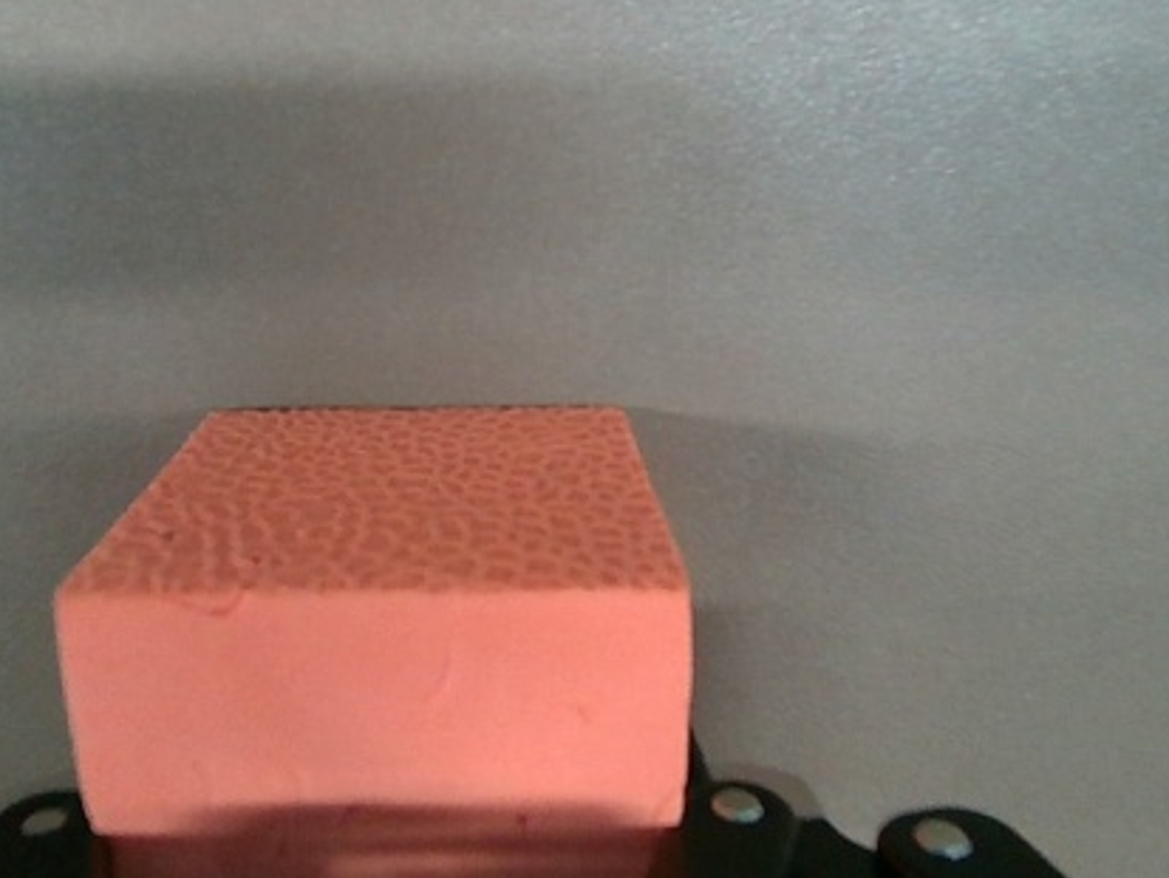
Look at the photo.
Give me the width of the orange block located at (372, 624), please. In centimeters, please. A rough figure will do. To fit around the orange block located at (372, 624), the fingers should spread 6 cm.
